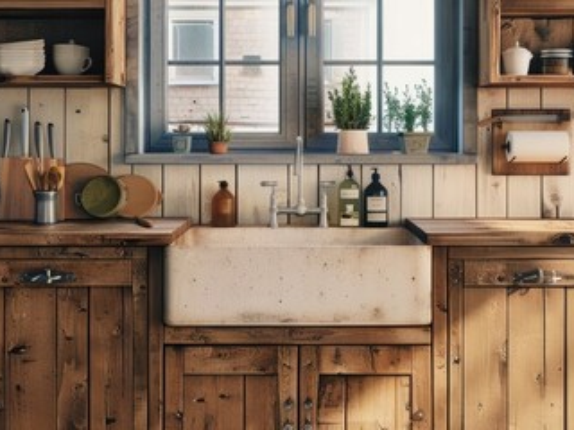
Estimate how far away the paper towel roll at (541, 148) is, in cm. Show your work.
Endpoints: (506, 146), (570, 146)
Real span ~ 22.0 cm
Span in pixels = 570 - 506 = 64 px
Focal length ~ 1000 px
Depth = focal length * real span / span in pixels = 1000 * 22.0 / 64 = 343.8 cm
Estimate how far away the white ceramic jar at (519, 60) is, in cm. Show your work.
Endpoints: (517, 41), (517, 76)
Real span ~ 11.9 cm
Span in pixels = 76 - 41 = 35 px
Depth = focal length * real span / span in pixels = 1000 * 11.9 / 35 = 340.0 cm
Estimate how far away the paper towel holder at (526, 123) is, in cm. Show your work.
Endpoints: (478, 125), (569, 125)
Real span ~ 31.9 cm
Span in pixels = 569 - 478 = 91 px
Depth = focal length * real span / span in pixels = 1000 * 31.9 / 91 = 350.5 cm
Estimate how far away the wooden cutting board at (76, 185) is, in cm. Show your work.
Endpoints: (86, 162), (86, 218)
Real span ~ 19.5 cm
Span in pixels = 218 - 162 = 56 px
Depth = focal length * real span / span in pixels = 1000 * 19.5 / 56 = 348.2 cm
